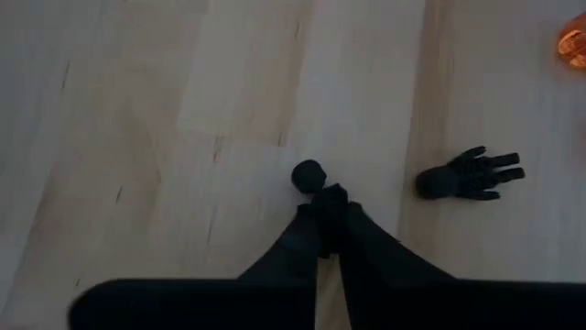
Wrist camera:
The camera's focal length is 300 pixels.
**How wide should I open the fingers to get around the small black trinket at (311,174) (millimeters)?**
11 millimeters

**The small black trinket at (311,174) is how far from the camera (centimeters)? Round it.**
10 centimeters

